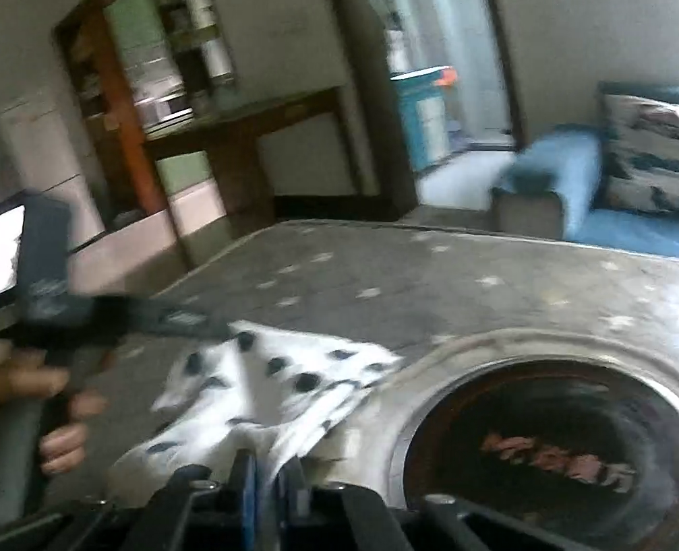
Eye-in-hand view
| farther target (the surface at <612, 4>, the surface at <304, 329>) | the surface at <612, 4> |
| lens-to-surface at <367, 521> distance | 79 millimeters |
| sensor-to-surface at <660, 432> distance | 277 millimeters |
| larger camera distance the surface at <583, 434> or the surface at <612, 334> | the surface at <612, 334> |
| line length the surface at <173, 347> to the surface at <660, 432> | 424 millimeters |
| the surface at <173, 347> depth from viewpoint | 461 millimeters |
